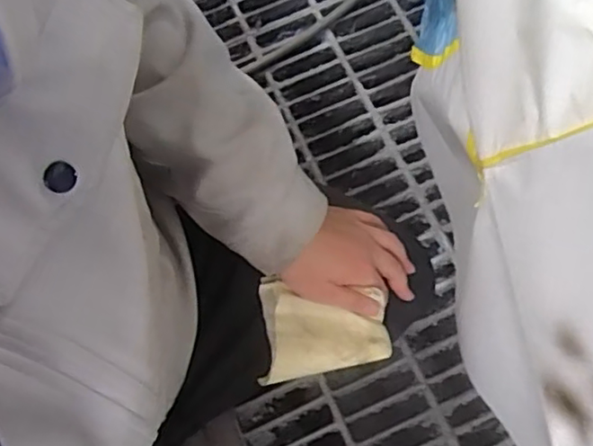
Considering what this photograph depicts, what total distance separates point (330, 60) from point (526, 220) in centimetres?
63.8

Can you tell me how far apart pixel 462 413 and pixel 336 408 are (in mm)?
176

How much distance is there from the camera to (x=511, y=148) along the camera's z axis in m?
0.429

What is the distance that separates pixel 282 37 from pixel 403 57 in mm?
202

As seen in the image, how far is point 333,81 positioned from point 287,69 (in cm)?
7.7

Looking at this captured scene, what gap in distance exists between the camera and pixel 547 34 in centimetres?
36.8

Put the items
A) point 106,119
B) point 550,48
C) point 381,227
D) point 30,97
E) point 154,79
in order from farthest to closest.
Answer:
point 381,227, point 154,79, point 550,48, point 106,119, point 30,97

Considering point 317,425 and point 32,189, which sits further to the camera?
point 317,425

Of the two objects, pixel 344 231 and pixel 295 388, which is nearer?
pixel 344 231

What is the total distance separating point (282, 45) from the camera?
100.7cm

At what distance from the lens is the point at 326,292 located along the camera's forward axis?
0.581 m

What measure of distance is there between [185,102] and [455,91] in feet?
0.750

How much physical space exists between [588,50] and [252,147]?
0.262 meters

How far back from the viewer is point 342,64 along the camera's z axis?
100.2 cm

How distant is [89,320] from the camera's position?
29.3 cm

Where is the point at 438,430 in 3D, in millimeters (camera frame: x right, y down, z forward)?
(196, 287, 848)

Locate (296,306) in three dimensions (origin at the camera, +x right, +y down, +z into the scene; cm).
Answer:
(0.0, 8.0, 59.0)

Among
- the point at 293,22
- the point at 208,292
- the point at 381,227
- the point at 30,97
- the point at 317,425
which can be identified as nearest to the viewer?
the point at 30,97

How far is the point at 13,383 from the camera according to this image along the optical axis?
0.858ft

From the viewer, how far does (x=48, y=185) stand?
26.8 centimetres

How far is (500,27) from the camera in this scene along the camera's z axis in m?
0.409

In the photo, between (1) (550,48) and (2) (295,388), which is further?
(2) (295,388)

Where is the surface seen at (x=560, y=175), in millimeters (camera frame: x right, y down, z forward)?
(171, -31, 397)
